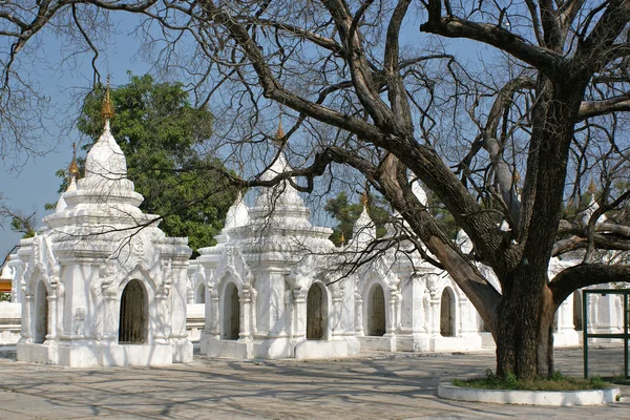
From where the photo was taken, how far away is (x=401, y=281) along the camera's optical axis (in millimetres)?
25844

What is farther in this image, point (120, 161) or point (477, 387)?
point (120, 161)

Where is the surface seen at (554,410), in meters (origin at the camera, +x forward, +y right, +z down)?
(11.00, 3.05, 2.55)

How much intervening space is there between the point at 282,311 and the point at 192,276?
11.6 metres

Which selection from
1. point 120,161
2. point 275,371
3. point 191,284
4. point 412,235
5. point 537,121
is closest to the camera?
point 537,121

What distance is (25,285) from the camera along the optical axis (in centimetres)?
2041

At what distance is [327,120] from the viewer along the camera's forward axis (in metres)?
12.0

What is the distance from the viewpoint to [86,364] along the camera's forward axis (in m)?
18.1

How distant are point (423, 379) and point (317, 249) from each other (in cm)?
762

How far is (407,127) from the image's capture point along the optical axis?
42.3 feet

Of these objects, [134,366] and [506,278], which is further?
[134,366]

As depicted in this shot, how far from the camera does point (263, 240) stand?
21.3m

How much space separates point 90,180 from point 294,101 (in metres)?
10.2

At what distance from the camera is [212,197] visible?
14094 millimetres

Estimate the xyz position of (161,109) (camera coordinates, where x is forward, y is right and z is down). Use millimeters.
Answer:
(14641, -2606, -1699)

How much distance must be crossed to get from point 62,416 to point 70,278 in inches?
350

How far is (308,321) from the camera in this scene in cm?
2288

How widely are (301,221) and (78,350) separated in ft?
24.5

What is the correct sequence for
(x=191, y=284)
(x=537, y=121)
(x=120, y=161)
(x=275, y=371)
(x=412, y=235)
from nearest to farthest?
(x=537, y=121), (x=412, y=235), (x=275, y=371), (x=120, y=161), (x=191, y=284)

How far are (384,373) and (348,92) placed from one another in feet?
19.0

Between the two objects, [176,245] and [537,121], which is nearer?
[537,121]

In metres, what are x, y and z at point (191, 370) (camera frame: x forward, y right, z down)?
(17.47, -2.49, 3.24)

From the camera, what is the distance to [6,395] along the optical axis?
12.3 meters
